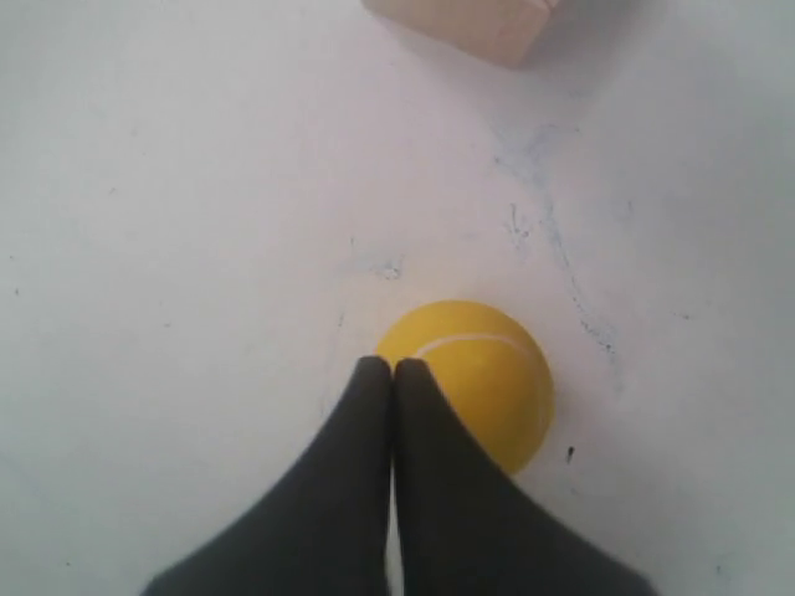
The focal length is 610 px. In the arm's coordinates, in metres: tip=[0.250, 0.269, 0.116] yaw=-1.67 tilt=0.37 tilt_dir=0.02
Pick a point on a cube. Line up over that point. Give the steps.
Cube: at (480, 26)
Where the gripper would land: (401, 361)
Offset right in the image ≈ 0.024 m
Offset up in the image ≈ 0.114 m
Image right, in the arm's axes = (cos(yaw), sin(yaw)) = (cos(-1.67), sin(-1.67)) = (-0.099, -0.995)
Image up, in the arm's axes = (-sin(yaw), cos(yaw)) = (0.995, -0.099)
Move = offset right × image right + offset up × image up = 0.024 × (-0.099, -0.995) + 0.114 × (0.995, -0.099) = (0.111, -0.035) m
New position = tip + move = (0.250, 0.269) + (0.111, -0.035) = (0.361, 0.234) m
Length of the move = √(0.111² + (-0.035)²) = 0.116 m
Lined up before moving (within 0.02 m)? 0.116 ≥ 0.02, so no
